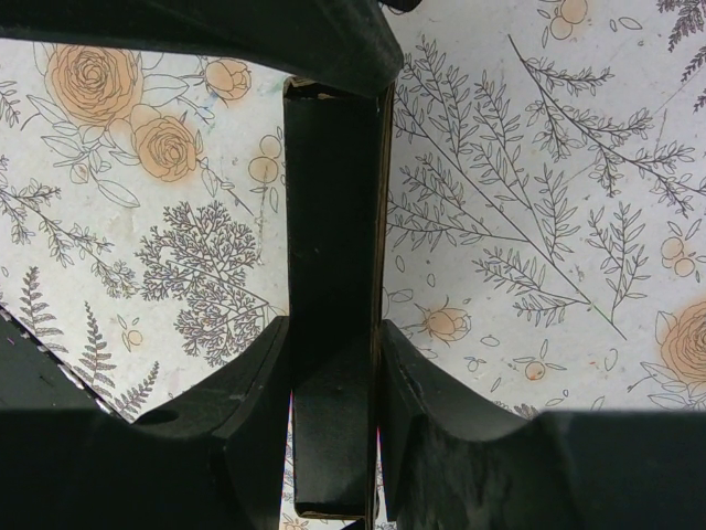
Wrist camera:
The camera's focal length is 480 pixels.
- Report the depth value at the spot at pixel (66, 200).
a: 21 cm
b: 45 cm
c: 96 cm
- a: 21 cm
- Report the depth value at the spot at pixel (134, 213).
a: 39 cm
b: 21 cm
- b: 21 cm
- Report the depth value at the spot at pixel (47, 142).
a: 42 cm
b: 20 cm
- b: 20 cm
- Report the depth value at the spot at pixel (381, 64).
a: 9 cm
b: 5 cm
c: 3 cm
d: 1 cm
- a: 9 cm
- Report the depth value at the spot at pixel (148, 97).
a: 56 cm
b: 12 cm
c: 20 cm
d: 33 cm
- c: 20 cm
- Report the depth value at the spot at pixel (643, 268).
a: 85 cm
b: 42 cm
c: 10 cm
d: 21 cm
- d: 21 cm
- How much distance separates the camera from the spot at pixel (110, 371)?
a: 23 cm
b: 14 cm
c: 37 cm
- a: 23 cm
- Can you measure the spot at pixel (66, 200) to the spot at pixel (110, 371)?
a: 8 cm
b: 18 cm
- a: 8 cm
